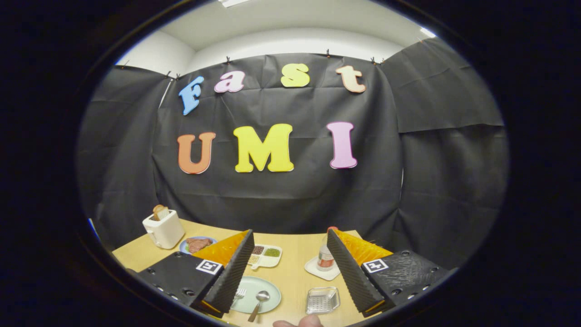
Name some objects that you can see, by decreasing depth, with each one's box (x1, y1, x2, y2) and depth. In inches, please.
yellow letter: [233, 124, 294, 173], 31.8 in
yellow letter: [281, 64, 310, 87], 31.7 in
white compartment tray: [248, 244, 282, 270], 16.4 in
meat piece: [186, 238, 212, 254], 15.9 in
bottle with red cap: [317, 226, 338, 271], 13.7 in

